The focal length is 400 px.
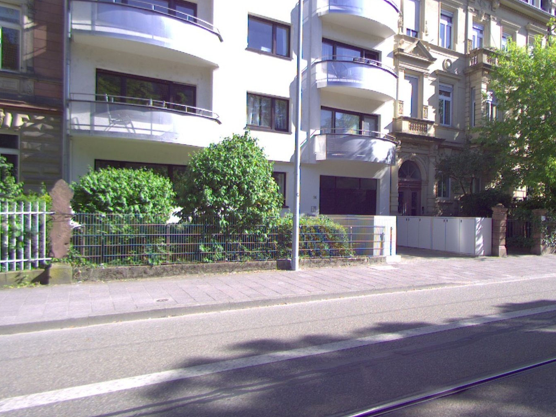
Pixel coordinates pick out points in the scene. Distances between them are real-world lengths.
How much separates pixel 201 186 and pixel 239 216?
3.80ft

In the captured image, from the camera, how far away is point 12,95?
12796 millimetres

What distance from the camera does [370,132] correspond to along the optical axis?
16676 mm

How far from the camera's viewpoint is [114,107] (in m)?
12.8

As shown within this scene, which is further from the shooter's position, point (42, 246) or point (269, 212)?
point (269, 212)

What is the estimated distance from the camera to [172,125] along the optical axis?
1348cm

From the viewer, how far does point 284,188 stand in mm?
16611

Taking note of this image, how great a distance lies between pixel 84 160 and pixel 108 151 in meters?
0.73

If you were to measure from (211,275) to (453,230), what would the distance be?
930 centimetres

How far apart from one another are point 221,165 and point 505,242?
498 inches

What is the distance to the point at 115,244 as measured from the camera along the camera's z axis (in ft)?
29.9

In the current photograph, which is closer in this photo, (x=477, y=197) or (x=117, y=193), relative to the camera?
(x=117, y=193)

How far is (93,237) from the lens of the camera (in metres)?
9.15

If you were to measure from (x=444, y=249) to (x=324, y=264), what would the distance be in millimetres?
6290

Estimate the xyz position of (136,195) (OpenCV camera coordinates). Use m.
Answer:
(-3.90, -0.35, 11.76)

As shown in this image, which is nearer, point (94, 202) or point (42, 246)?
point (42, 246)

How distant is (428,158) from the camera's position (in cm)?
1973

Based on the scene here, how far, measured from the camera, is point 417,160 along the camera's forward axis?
19.7m

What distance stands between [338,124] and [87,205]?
1080cm

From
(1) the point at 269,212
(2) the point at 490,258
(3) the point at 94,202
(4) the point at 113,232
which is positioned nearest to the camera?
(4) the point at 113,232

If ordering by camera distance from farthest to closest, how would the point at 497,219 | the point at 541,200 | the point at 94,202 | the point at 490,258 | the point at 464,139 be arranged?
the point at 464,139 → the point at 541,200 → the point at 497,219 → the point at 490,258 → the point at 94,202

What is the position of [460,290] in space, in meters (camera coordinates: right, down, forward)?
(3.63, 1.57, 7.71)

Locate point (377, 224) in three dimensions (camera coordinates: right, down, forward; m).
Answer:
(2.92, 0.45, 11.59)
